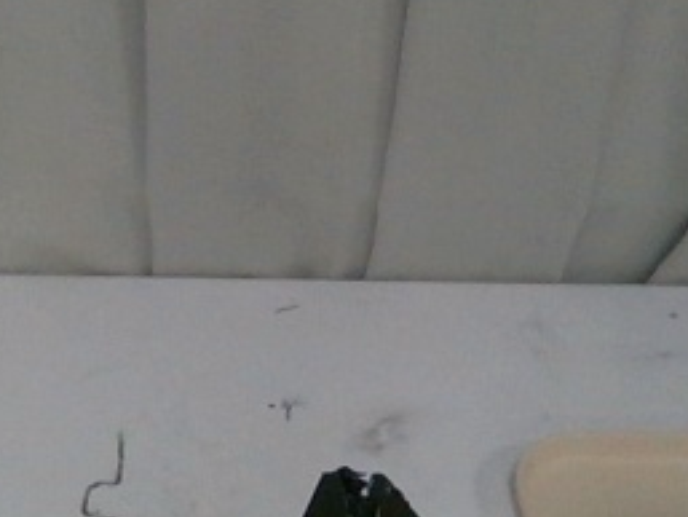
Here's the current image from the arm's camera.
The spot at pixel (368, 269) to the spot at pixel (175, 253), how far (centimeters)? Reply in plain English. It's about 10.8 centimeters.
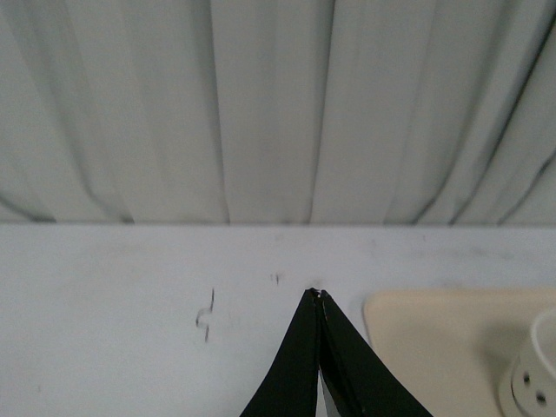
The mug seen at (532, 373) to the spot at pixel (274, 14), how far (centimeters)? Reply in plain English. It's about 37.3 centimeters.
